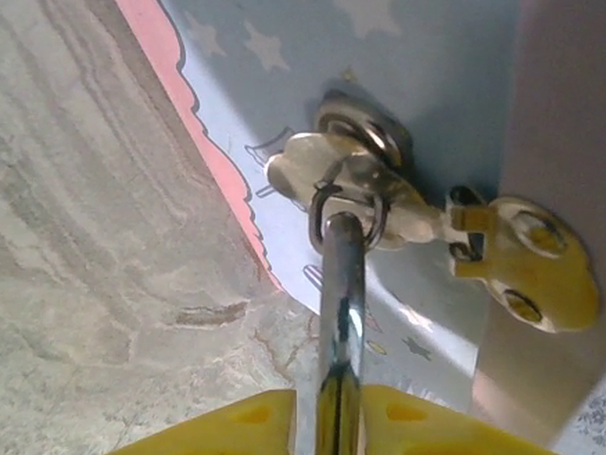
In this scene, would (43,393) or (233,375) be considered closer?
(43,393)

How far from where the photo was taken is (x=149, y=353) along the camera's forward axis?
119 mm

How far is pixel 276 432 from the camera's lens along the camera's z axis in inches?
2.94

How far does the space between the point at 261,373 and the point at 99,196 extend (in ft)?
0.305

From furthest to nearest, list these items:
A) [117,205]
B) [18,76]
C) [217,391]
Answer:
1. [217,391]
2. [117,205]
3. [18,76]

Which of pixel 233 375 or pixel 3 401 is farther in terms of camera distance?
pixel 233 375

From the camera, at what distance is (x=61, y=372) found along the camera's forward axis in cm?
10.2

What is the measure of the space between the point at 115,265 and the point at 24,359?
0.070 ft

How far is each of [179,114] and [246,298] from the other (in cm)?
5.9

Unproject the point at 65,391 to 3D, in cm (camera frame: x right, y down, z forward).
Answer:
(-4.5, 3.1, 10.5)

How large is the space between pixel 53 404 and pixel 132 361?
1.7 cm

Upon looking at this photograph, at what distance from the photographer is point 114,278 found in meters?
0.101

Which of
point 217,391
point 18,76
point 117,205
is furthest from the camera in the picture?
point 217,391

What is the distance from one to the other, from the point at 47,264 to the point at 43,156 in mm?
19

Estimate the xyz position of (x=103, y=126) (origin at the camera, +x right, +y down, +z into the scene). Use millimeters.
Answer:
(-31, -16, 84)

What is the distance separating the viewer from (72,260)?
3.61 inches

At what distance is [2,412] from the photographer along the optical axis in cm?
9.5

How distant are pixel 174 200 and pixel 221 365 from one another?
0.059m

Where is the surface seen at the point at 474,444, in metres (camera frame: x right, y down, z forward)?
(0.023, 0.028, 0.071)

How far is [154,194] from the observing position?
99mm

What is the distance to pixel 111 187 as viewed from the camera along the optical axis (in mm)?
91

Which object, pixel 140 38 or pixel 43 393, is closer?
pixel 140 38

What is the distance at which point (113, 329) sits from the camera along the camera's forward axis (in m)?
0.107
